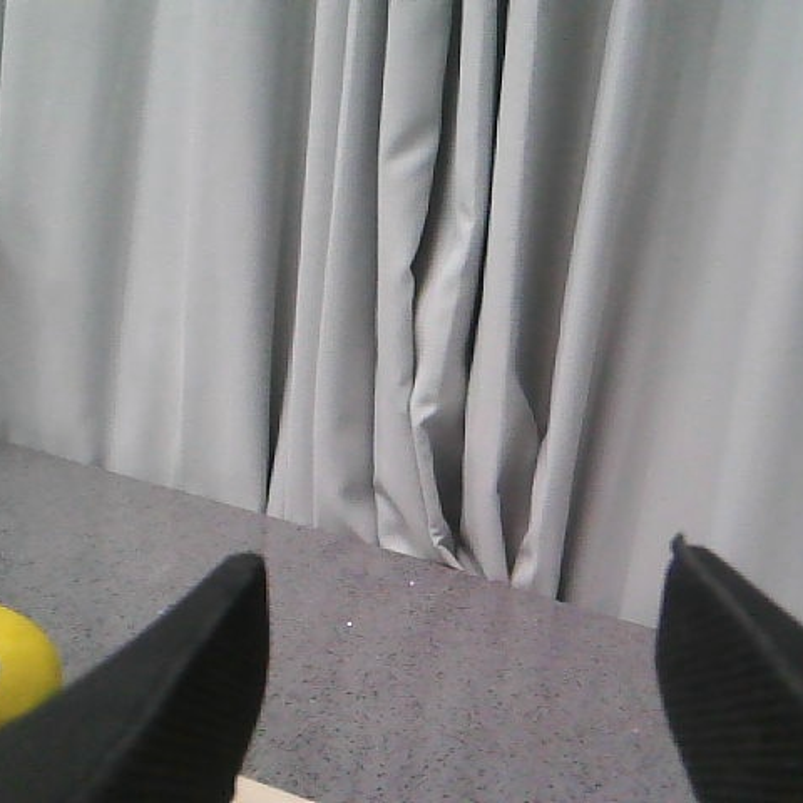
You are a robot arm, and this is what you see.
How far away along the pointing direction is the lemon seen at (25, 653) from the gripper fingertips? 22.2 centimetres
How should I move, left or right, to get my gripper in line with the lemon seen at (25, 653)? left
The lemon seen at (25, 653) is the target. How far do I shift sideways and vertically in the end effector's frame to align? left: 20.8 centimetres, then down: 18.3 centimetres
